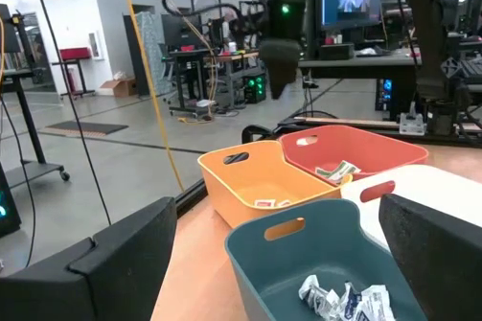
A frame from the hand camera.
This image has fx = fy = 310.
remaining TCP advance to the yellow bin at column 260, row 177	40 centimeters
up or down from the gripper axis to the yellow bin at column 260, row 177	down
